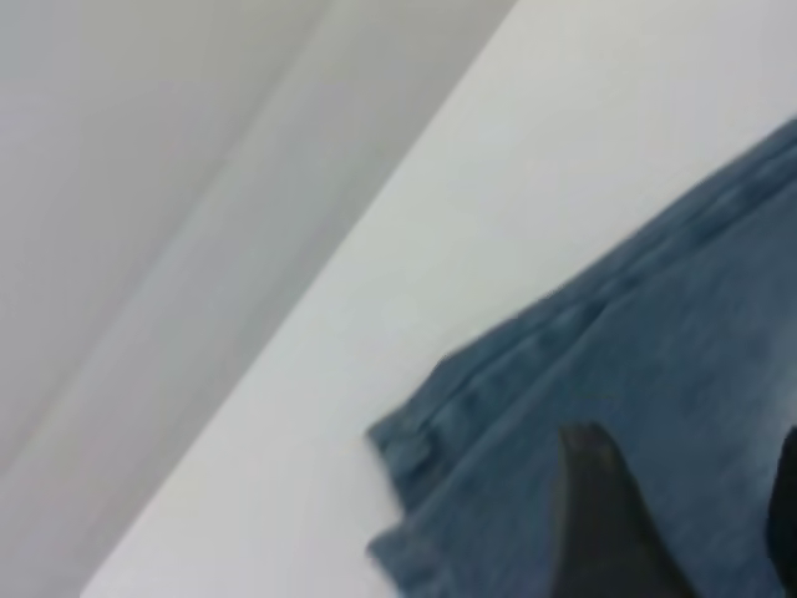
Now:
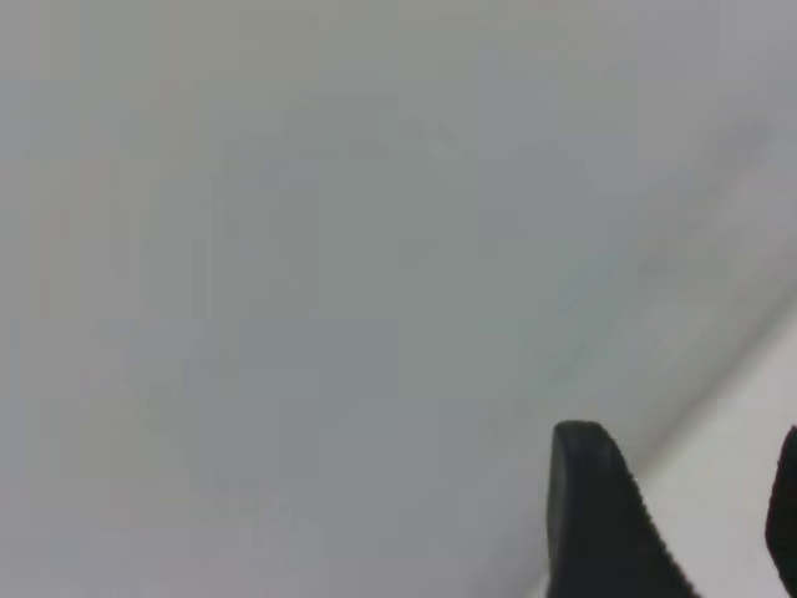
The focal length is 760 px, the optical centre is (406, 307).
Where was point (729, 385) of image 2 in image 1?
[373, 201]
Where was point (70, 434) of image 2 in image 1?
out of view
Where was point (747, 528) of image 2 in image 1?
[391, 378]
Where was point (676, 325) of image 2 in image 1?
[305, 132]
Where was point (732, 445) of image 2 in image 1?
[375, 276]
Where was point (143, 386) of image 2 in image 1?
out of view
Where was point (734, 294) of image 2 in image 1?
[370, 82]
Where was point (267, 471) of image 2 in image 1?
out of view
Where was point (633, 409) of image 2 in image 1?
[266, 249]
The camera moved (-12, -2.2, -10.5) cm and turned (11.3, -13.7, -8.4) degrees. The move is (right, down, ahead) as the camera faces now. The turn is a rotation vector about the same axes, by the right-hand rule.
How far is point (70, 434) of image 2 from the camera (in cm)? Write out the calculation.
Same point in image 1: out of view, so can't triangulate
Estimated depth: about 33.4 cm
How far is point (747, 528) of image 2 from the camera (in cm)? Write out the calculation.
Same point in image 1: (391, 378)
Lens distortion: small
With the camera's turn undone = (391, 378) rotated by (-11.3, 13.7, 8.4) degrees = (556, 549)
Disparity in x = 556 - 747 = -191 px
Pixels from centre = 556 - 406 = 150 px
Depth = (focal length * move right - pixels from centre * move ahead) / disparity = (760 * (-12) - 150 * (-10.5)) / (-191) = (-9120 - (-1575)) / (-191) = -7545 / (-191) = 39.5 cm
